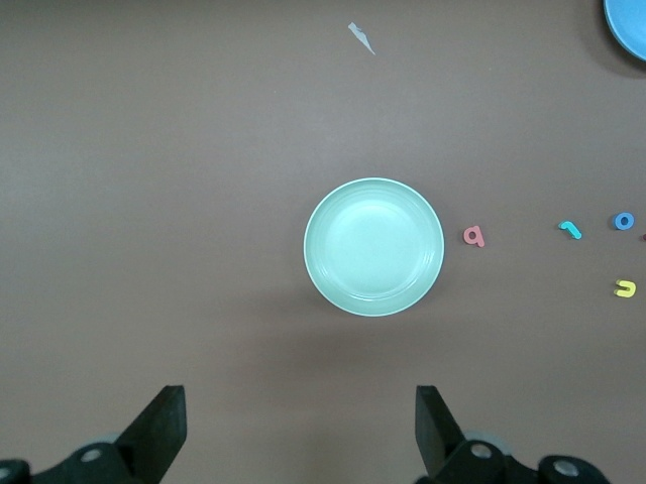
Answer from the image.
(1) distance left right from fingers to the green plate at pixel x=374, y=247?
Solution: Approximately 80mm right.
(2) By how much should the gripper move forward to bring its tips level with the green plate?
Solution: Something like 407mm.
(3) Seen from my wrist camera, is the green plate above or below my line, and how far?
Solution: Just 25mm up.
